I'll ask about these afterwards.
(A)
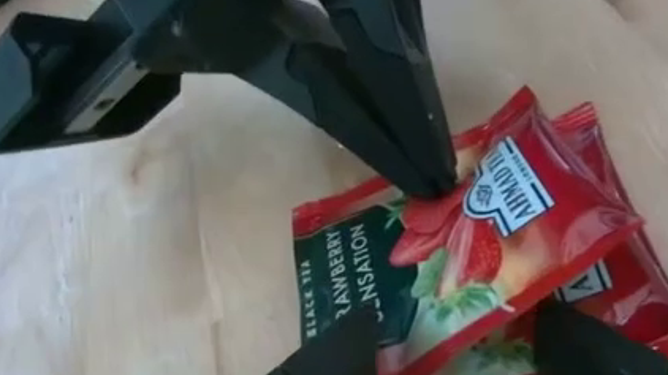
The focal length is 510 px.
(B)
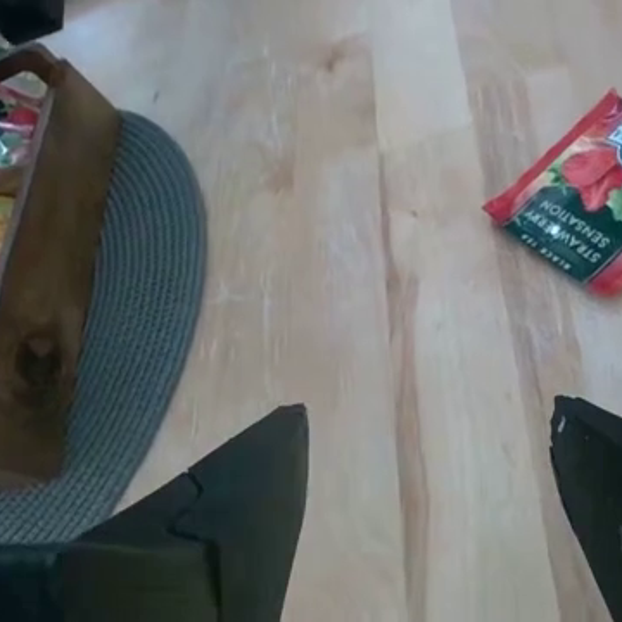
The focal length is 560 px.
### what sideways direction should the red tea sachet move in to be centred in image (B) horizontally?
Left

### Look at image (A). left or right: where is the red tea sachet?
Right

